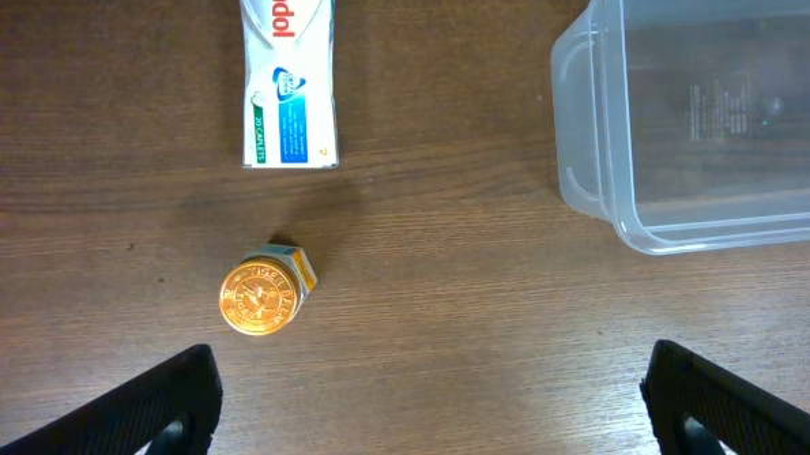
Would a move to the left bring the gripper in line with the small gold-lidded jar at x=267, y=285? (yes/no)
Yes
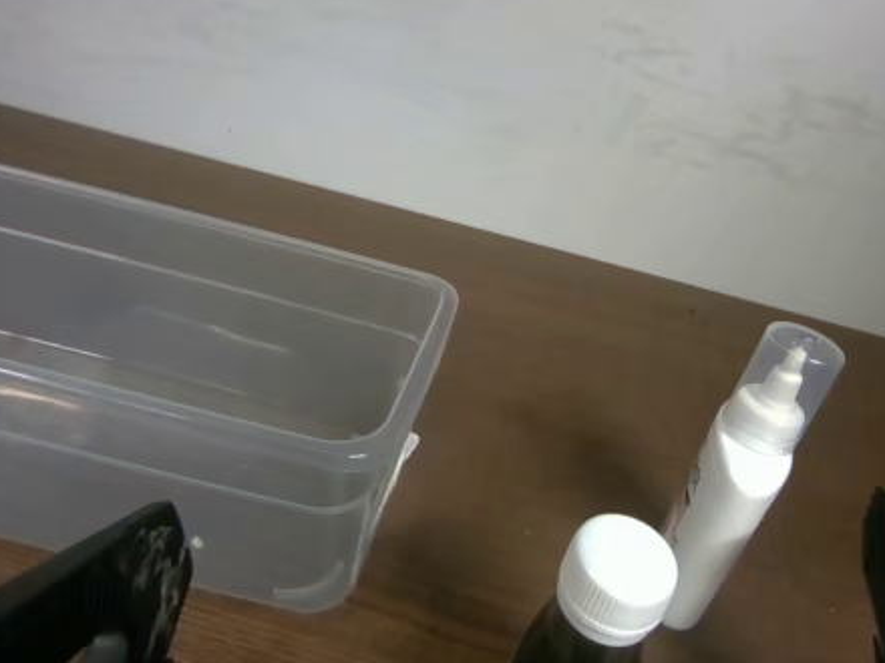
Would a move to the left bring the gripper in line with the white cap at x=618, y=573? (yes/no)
No
